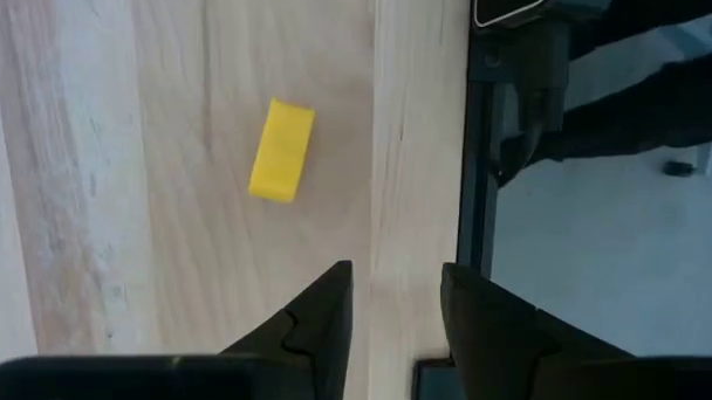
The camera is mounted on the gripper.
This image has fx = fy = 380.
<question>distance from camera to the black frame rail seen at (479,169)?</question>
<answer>It's 181 mm away.</answer>
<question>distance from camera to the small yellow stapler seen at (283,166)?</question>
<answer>It's 141 mm away.</answer>
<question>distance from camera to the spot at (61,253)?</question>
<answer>It's 150 mm away.</answer>
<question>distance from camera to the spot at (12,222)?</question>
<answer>It's 145 mm away.</answer>
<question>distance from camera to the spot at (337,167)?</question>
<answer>It's 168 mm away.</answer>
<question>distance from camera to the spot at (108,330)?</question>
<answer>It's 158 mm away.</answer>
